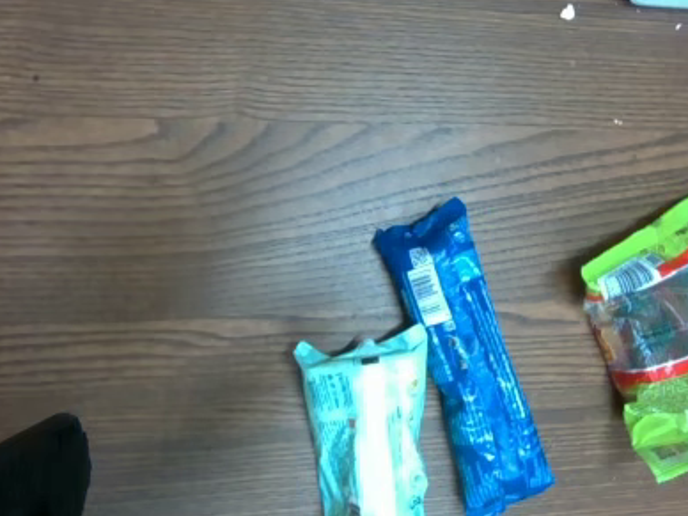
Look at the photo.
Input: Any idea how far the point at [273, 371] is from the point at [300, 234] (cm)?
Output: Around 8.7 cm, point to point.
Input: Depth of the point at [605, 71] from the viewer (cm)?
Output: About 39.6 cm from the camera.
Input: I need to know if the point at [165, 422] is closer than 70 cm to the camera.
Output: Yes.
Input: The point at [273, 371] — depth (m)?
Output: Close to 0.364 m.
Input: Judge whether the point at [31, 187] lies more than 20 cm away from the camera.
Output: Yes.
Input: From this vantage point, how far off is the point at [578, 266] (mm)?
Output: Its depth is about 391 mm.
